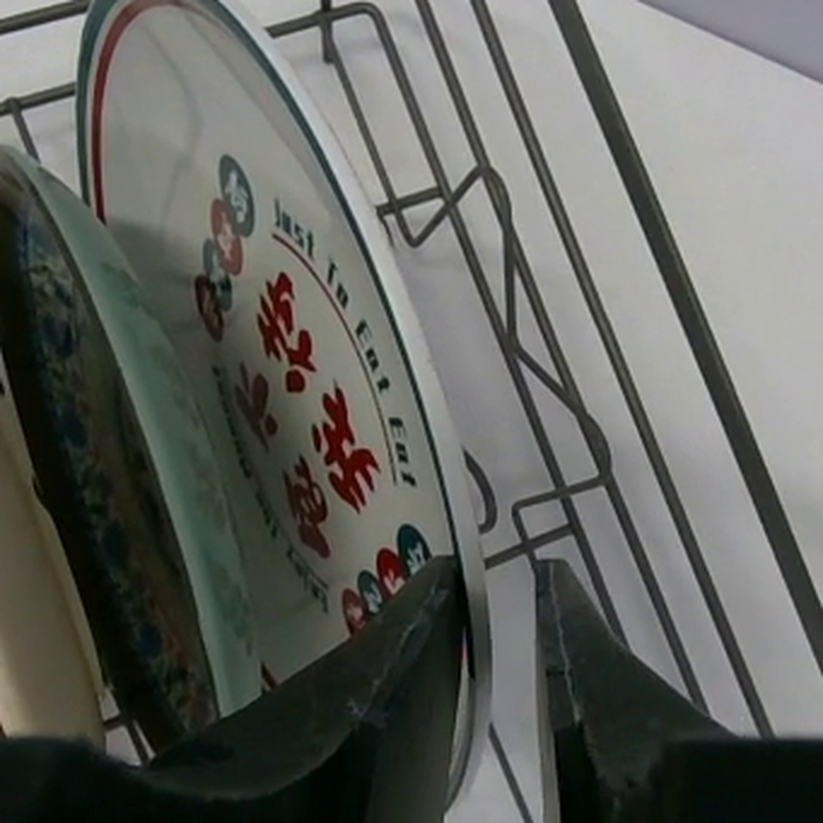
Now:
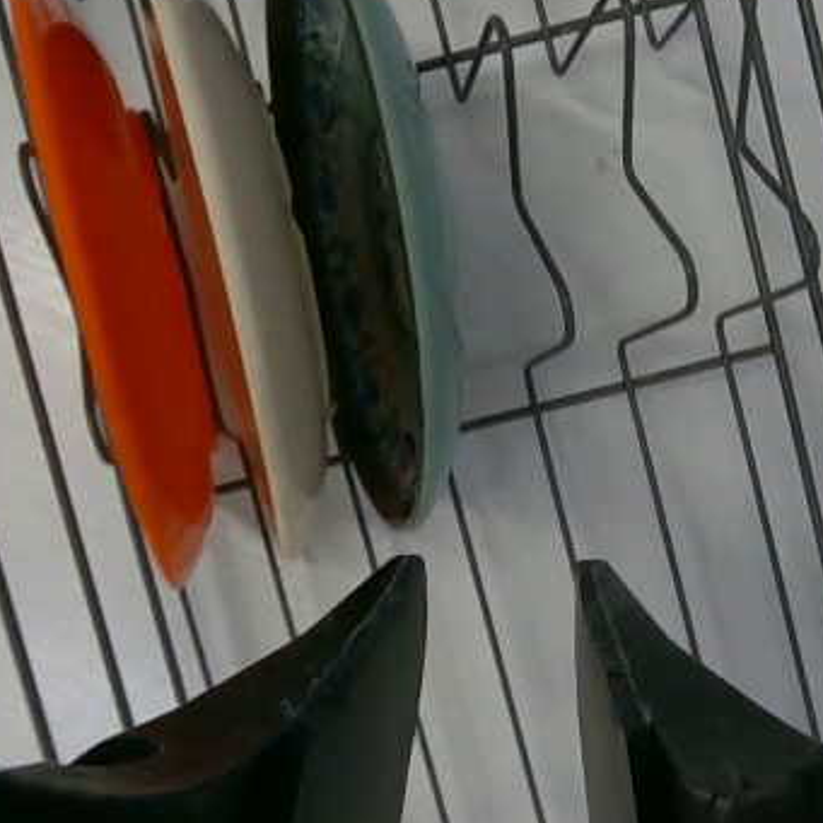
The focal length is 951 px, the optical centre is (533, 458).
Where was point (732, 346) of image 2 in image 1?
[531, 532]
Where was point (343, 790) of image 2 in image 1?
on the gripper
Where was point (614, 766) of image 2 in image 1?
on the gripper
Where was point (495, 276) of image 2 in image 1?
hidden
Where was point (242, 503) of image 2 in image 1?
out of view
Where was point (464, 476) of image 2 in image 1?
hidden
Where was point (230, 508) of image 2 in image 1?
out of view
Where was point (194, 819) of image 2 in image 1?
on the gripper
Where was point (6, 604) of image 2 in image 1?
out of view
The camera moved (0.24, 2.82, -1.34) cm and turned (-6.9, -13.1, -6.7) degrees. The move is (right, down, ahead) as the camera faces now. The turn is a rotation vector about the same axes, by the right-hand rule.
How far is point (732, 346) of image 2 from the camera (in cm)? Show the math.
Same point in image 1: (531, 532)
Lens distortion: small
Without the rotation = (531, 532) rotated by (6.9, 13.1, 6.7) degrees = (750, 430)
Shift in y = 430 - 346 = 84 px
Pixels from centre = 430 - 458 = -28 px
Depth = (focal length · move down - pixels from centre · move ahead) / shift = (951 · 2.82 - (-28) · (-1.34)) / 84 = (2681.82 - 37.52) / 84 = 2644.3 / 84 = 31.5 cm
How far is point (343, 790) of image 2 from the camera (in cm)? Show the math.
Same point in image 1: it moves with the camera, so can't triangulate
Depth ≈ 8.5 cm
